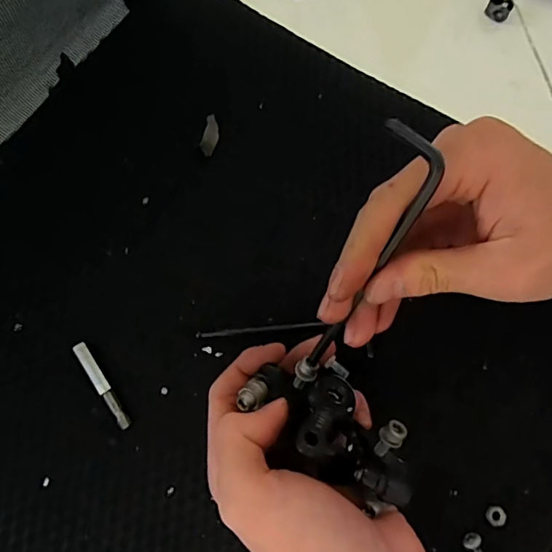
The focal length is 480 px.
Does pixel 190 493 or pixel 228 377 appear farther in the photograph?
pixel 190 493

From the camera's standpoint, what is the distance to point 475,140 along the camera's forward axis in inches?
7.25

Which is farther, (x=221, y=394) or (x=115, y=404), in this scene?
(x=115, y=404)

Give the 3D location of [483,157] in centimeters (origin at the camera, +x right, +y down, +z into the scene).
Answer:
(7.9, -4.5, 18.2)

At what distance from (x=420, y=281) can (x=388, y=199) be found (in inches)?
1.48

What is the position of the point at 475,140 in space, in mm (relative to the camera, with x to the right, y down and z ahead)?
(77, -52, 184)

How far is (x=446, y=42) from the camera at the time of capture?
2.941ft

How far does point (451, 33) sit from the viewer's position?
0.90 metres

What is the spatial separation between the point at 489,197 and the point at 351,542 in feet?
0.47

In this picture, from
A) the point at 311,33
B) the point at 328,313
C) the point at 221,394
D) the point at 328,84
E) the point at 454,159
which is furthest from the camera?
the point at 311,33

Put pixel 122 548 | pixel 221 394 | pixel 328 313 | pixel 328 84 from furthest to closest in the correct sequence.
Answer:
1. pixel 328 84
2. pixel 122 548
3. pixel 221 394
4. pixel 328 313

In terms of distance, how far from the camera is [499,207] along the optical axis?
0.625 feet

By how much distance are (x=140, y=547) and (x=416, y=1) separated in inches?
38.60

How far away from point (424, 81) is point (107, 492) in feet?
2.88

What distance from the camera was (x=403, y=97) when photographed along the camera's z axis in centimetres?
34.9

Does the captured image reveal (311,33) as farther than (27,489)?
Yes

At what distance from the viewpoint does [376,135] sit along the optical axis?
1.080 ft

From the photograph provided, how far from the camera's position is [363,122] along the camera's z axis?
33.4 cm

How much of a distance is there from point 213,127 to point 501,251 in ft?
0.70

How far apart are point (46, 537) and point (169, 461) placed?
78 millimetres

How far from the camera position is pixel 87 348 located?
0.30 meters

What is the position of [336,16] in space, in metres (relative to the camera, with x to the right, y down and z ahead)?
(0.112, -0.483, 0.890)

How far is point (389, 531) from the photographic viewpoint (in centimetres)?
20.9
